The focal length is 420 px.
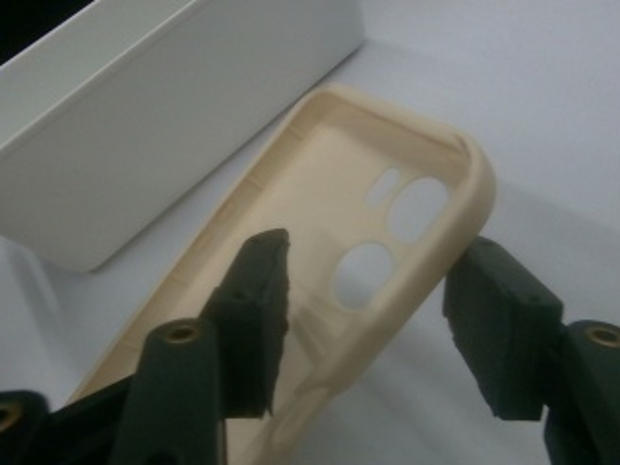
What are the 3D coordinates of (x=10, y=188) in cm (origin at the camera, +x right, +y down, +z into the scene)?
(-14.9, -2.2, 21.6)

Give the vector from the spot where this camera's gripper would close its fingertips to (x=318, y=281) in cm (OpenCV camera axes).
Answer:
(-1.1, 0.9, 2.5)

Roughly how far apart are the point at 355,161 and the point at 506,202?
0.10m

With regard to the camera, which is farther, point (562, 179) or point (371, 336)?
point (562, 179)

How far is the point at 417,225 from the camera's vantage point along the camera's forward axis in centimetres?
21.2

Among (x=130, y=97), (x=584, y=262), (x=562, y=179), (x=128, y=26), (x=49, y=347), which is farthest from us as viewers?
(x=128, y=26)

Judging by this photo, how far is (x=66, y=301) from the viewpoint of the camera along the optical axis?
271mm

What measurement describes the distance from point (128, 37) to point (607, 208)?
0.31 m

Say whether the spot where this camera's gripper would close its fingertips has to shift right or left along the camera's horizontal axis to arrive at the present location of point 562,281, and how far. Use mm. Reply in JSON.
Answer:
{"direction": "right", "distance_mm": 93}

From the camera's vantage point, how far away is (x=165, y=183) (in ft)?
0.88

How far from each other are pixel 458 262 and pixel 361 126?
0.255ft

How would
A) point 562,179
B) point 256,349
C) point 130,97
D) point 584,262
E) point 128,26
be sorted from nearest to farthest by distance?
point 256,349 → point 584,262 → point 562,179 → point 130,97 → point 128,26

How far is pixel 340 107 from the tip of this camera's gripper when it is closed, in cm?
7.4

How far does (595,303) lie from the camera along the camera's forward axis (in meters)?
0.16

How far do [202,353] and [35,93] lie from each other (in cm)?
29.0

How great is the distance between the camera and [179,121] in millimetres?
250

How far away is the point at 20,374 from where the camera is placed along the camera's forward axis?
0.823 ft

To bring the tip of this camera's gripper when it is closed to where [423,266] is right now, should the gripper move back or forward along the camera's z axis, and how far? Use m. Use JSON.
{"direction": "back", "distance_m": 0.027}

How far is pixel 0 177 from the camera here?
210 mm

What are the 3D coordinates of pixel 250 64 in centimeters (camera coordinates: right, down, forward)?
(-3.6, -10.2, 25.9)

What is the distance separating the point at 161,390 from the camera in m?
0.06

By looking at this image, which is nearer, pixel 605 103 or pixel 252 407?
pixel 252 407

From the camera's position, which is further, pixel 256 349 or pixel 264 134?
pixel 264 134

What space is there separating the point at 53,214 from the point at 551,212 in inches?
10.12

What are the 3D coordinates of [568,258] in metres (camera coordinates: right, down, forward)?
(0.113, 0.011, 0.178)

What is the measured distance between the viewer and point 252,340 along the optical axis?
0.07 metres

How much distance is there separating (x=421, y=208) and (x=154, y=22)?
23.0cm
